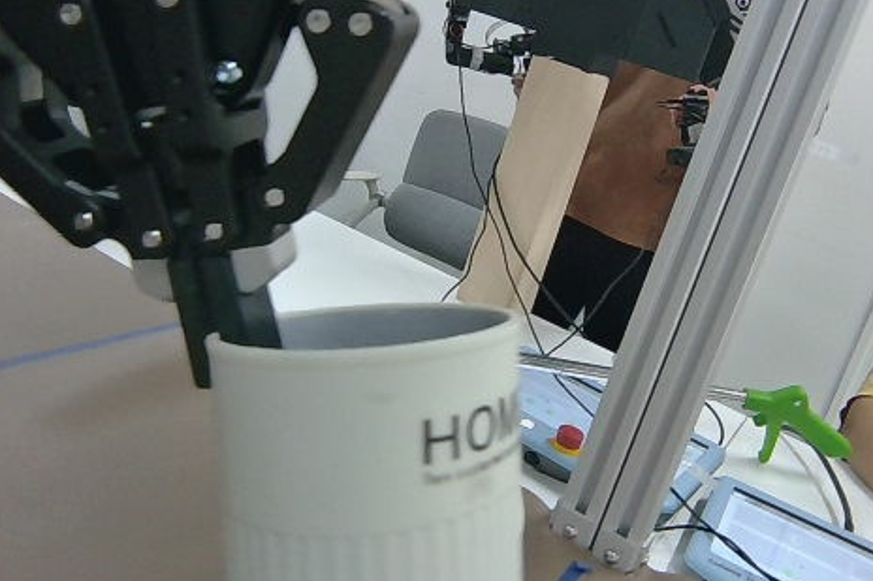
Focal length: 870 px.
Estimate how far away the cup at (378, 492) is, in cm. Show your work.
Real span ≈ 6.6 cm
Edge pixels: (224, 496), (519, 489)
Span in pixels = √((519 - 224)² + (496 - 489)²) = 295 px
Distance from the camera = focal length × real span / span in pixels = 870 × 6.6 / 295 = 19.5 cm
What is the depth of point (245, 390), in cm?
18.3
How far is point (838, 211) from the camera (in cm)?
232.4
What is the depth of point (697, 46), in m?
1.168
